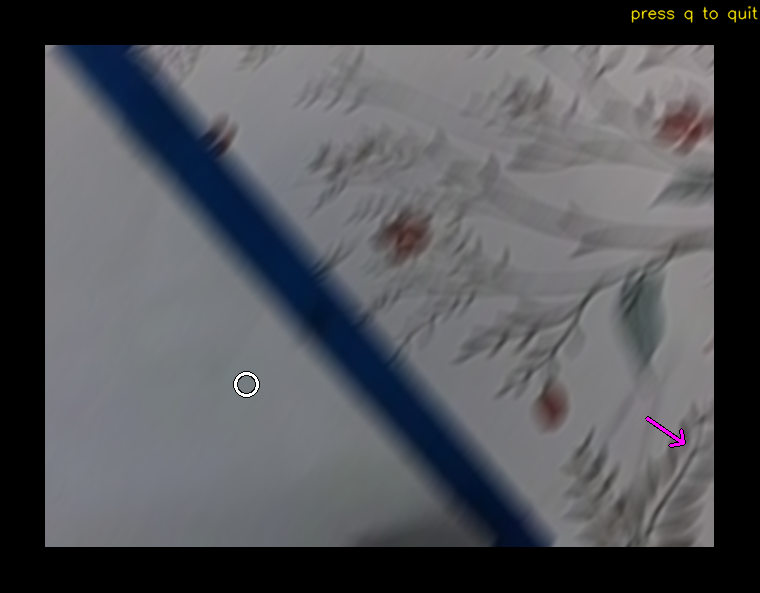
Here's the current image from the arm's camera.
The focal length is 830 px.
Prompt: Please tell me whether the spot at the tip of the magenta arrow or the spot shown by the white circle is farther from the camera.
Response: spot at the tip of the magenta arrow

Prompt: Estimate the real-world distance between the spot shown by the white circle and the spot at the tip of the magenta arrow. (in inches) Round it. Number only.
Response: 6

